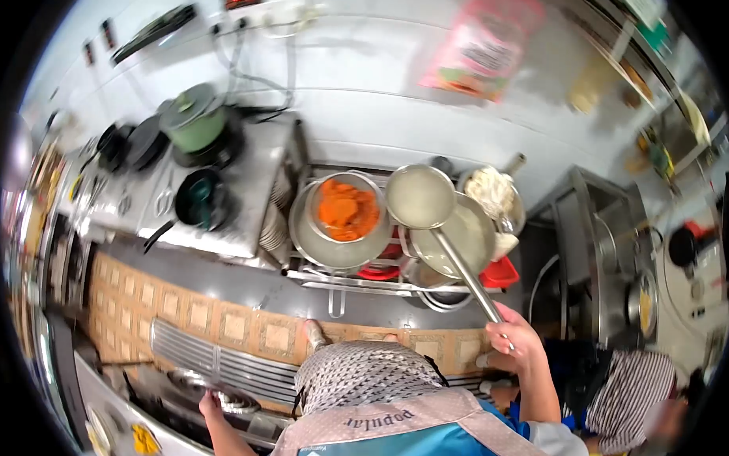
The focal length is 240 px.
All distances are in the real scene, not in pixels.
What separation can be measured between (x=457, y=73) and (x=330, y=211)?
0.610 m

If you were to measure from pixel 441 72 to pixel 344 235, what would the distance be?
61.8 centimetres

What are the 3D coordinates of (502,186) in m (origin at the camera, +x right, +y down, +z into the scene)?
(0.648, -0.198, 1.000)

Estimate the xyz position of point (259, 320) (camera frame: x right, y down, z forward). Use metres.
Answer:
(-0.642, 0.559, 1.303)

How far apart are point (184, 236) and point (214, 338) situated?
3.038 feet

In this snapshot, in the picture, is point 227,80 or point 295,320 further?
point 295,320

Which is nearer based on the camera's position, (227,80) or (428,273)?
(227,80)

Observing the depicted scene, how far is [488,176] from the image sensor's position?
1030 mm

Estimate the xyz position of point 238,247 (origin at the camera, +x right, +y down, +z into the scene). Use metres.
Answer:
(-0.386, 0.061, 0.670)

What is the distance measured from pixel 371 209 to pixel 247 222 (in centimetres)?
43.1

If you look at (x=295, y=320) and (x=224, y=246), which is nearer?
(x=224, y=246)

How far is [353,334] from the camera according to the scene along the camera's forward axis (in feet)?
4.358

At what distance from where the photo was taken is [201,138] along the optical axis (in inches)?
26.09

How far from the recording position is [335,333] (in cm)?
133.0

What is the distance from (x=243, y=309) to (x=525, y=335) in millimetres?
1485

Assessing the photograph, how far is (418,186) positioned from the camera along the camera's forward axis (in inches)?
20.08

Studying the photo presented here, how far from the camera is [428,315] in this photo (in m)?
1.422

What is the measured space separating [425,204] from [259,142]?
27.14 inches

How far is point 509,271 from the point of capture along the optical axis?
0.942m

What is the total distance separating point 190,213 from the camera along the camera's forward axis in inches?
27.13

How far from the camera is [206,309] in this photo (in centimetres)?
128.9
